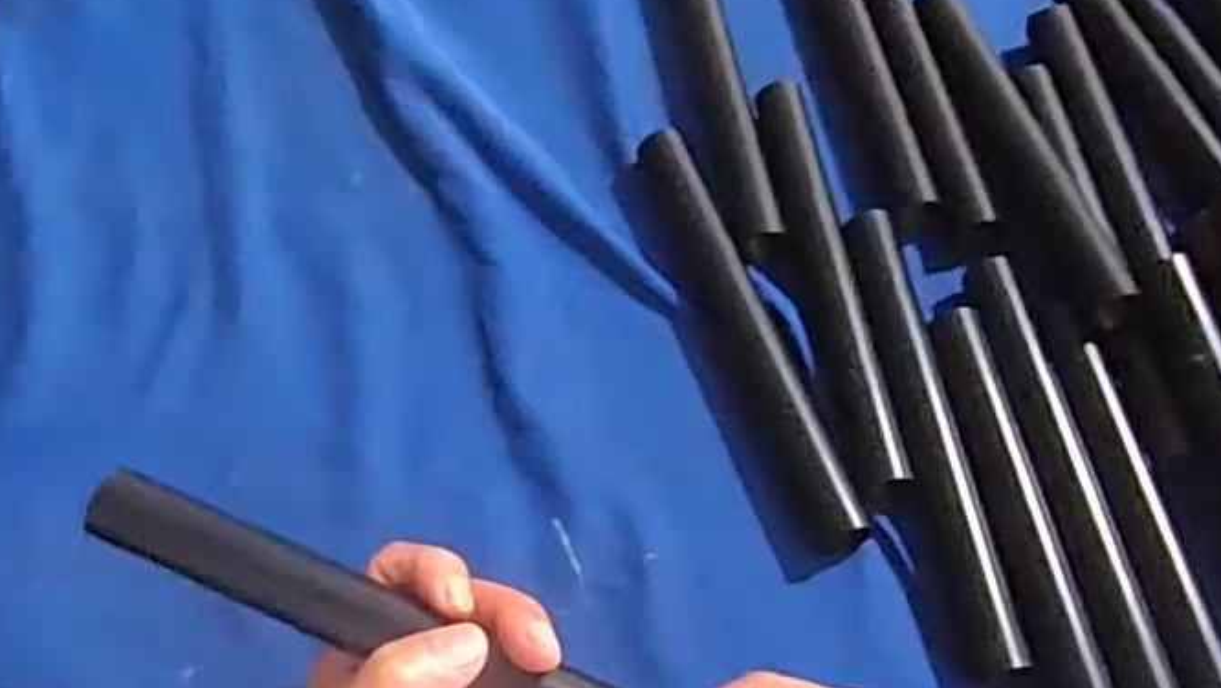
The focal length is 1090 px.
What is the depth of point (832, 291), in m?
0.492
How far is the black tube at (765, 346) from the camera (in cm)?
49.2
